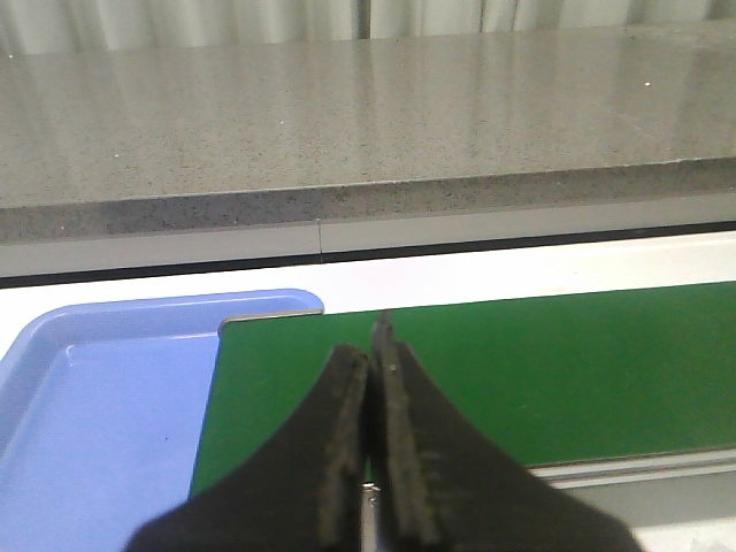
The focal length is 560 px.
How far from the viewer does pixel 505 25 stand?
114.7 cm

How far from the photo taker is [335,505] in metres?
0.066

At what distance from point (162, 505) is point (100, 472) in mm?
59

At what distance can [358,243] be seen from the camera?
62.1 cm

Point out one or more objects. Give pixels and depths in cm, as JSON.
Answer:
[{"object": "blue tray", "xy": [102, 390], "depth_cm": 47.0}]

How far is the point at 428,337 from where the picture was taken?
41.4 centimetres

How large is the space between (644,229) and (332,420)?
643mm

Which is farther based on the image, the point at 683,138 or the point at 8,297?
the point at 683,138

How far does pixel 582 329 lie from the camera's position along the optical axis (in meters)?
0.413

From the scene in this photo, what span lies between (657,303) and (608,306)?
35 millimetres

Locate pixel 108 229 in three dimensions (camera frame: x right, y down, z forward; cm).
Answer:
(-26.4, -2.1, 57.5)

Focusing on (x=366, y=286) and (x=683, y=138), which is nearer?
(x=366, y=286)

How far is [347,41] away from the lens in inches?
44.41

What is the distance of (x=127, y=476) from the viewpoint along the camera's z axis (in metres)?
0.399

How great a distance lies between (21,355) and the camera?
0.469 metres

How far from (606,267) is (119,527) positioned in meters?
0.495

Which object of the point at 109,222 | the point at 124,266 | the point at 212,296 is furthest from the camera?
the point at 124,266

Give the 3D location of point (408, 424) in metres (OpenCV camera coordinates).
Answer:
(0.006, 0.025, 0.082)
